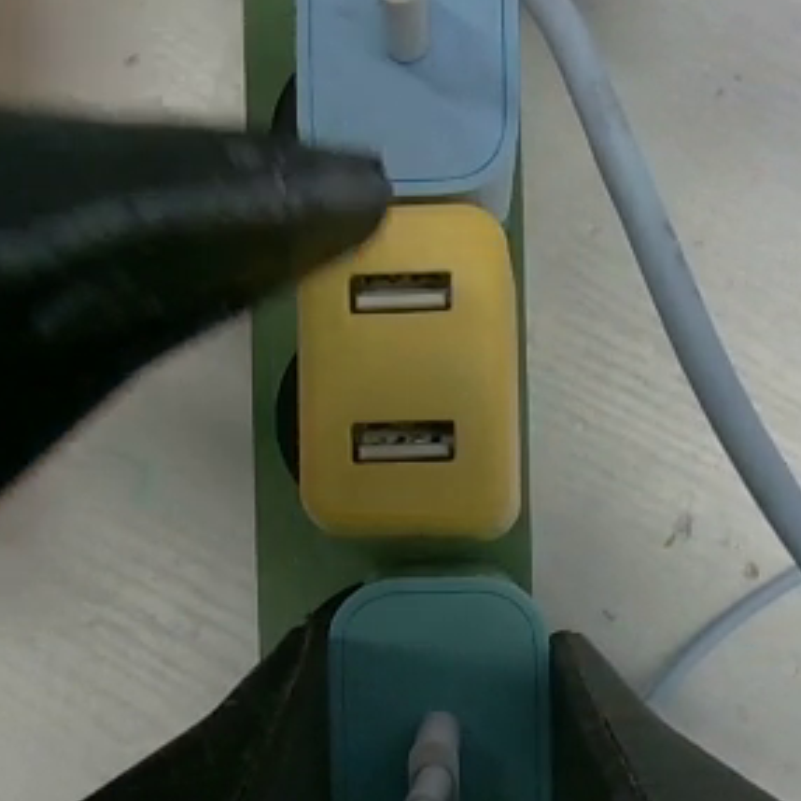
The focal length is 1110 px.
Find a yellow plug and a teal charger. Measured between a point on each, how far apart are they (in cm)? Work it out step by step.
Yellow plug: pixel (410, 320), depth ≈ 12.9 cm
Teal charger: pixel (441, 116), depth ≈ 13.1 cm
Difference across the image ≈ 2.5 cm
Depth difference = 13.1 - 12.9 = 0.2 cm
Straight-line distance = sqrt(difference across the image^2 + depth difference^2) = sqrt(2.5^2 + 0.2^2) = 2.5 cm
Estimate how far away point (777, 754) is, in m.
0.203
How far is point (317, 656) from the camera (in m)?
0.134
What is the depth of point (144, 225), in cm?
7.8
